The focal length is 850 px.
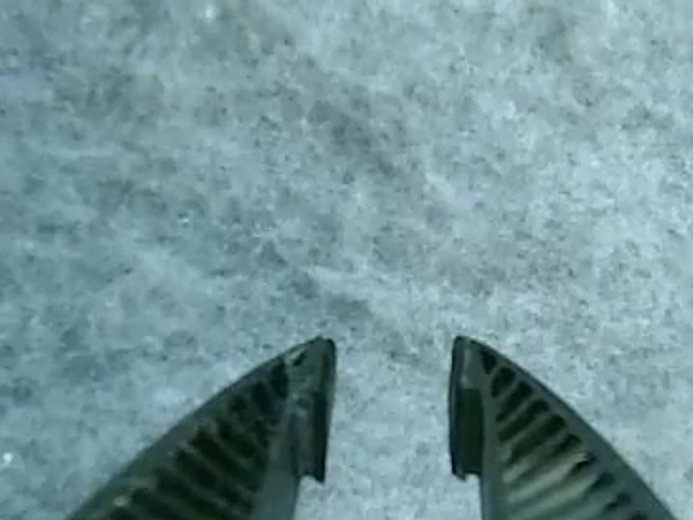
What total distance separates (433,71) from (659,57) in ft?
0.153

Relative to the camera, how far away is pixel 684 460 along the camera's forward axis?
15.3 cm

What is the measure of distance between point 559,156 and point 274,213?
0.174 ft

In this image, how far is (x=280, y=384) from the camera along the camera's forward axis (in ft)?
0.369

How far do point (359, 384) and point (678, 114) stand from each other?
80 mm

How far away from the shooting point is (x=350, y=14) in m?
0.147

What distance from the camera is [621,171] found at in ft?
0.510

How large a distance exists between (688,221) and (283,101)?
7.9 centimetres

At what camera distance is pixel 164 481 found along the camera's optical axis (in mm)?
94

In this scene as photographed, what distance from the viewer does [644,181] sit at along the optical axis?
0.156 metres

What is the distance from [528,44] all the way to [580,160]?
23mm

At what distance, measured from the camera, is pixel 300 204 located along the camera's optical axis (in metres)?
0.142

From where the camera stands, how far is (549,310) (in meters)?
0.150

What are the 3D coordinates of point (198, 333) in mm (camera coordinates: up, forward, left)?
(-11, 137, 23)

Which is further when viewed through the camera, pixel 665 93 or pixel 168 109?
pixel 665 93

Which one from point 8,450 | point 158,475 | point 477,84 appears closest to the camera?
point 158,475

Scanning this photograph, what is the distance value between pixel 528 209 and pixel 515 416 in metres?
0.055

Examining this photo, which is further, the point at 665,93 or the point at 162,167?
the point at 665,93

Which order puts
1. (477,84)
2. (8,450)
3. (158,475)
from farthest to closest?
(477,84), (8,450), (158,475)

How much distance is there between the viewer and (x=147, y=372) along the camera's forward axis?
0.442 ft

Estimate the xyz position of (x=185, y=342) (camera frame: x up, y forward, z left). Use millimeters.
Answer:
(-13, 136, 25)

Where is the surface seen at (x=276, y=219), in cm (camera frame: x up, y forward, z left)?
(0.7, 14.1, 1.1)
